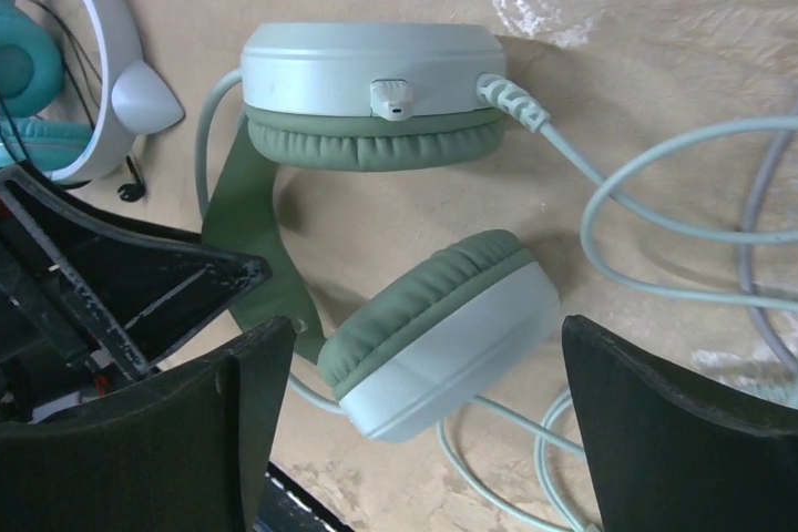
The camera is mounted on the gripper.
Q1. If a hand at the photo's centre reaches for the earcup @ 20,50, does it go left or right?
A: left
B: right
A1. A: left

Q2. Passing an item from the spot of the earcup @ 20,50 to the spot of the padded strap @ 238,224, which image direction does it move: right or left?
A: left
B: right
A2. B: right

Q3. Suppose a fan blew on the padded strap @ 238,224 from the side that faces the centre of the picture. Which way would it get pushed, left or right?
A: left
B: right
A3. A: left

